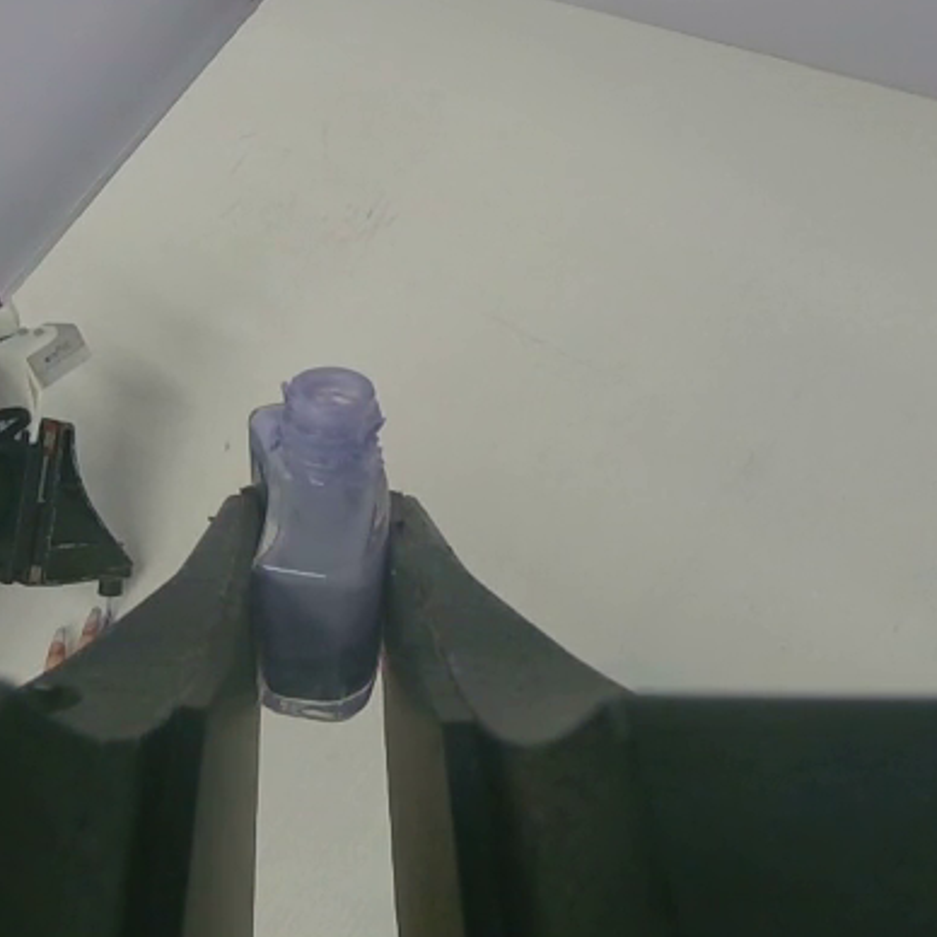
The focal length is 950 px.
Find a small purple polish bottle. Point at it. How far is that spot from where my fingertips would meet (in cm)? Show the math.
Where the fingertips would meet: pixel (327, 514), depth ≈ 14.9 cm
Small purple polish bottle: pixel (322, 549), depth ≈ 11.9 cm
Ahead = object depth − fingertip depth = 11.9 − 14.9 = -3.0 cm
Right of the fingertips ≈ 0.0 cm
Down from the fingertips ≈ 0.1 cm
Total distance = √(ahead² + right² + down²) = √((-3.0)² + 0.0² + 0.1²) = 3.0 cm
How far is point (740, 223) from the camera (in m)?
0.589
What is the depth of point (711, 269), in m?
0.584
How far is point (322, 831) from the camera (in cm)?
52.5
